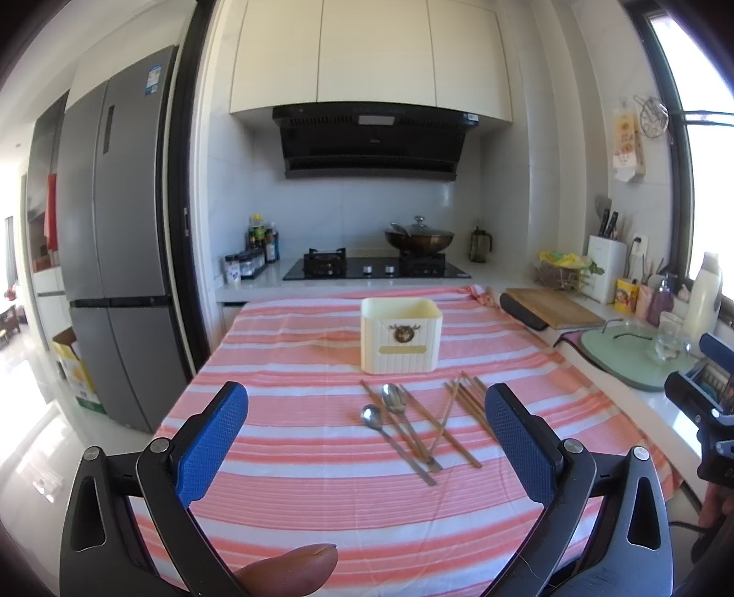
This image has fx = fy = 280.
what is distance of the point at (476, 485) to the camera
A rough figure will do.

Along the camera's viewing axis, the point at (476, 485) is 12 in out.

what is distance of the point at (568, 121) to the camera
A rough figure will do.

Along the camera's viewing axis, the point at (568, 121) is 32 in out.

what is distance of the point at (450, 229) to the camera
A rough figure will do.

Along the camera's viewing axis, the point at (450, 229) is 60 in out.

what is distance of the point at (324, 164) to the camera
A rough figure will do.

Along the camera's viewing axis, the point at (324, 164) is 50 in out.

